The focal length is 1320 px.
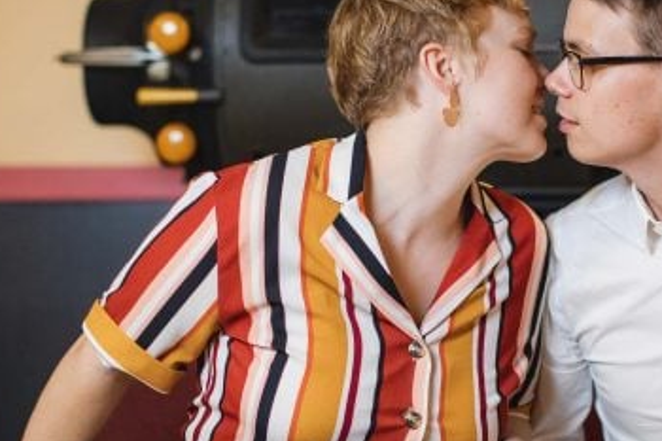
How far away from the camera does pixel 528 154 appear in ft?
5.19

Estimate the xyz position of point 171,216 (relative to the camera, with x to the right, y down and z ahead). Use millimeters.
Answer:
(-186, -4, 1561)

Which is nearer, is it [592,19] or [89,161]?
[592,19]

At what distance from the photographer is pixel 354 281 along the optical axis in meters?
1.50

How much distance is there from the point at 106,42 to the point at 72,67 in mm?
469

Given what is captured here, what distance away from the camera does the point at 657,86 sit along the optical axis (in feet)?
5.14

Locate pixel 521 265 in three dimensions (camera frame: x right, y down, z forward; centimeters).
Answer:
(23, 6, 160)

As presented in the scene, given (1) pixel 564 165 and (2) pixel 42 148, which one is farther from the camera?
(2) pixel 42 148

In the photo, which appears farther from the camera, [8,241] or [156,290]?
[8,241]

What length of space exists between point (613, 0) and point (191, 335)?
0.64m

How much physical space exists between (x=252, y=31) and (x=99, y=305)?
867mm

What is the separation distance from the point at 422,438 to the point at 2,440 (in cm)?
153

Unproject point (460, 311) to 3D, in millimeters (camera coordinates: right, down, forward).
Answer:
(152, 106, 1532)

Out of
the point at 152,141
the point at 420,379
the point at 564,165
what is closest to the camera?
the point at 420,379

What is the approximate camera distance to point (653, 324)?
5.07ft

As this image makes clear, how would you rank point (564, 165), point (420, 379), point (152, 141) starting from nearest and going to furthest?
point (420, 379), point (564, 165), point (152, 141)

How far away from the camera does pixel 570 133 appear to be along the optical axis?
159 cm

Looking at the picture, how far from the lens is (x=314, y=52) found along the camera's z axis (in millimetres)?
2244

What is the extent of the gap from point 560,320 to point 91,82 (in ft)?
3.79

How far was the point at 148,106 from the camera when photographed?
93.3 inches

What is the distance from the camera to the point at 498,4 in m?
1.58

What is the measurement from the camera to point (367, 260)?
1.50 meters

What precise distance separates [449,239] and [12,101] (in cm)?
153
